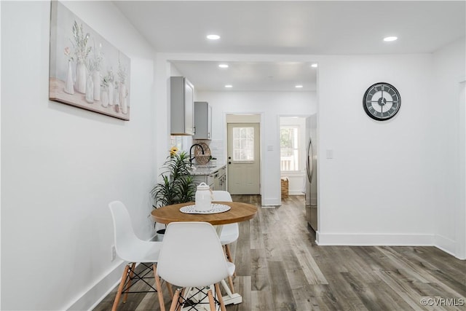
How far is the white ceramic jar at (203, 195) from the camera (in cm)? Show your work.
Opposite edges: (203, 182), (203, 211)
True span ~ 22.4 cm
Span in the image = 211 - 182 = 29 px
Focal length ~ 300 px
Depth = focal length * true span / span in the image = 300 * 22.4 / 29 = 231.7 cm
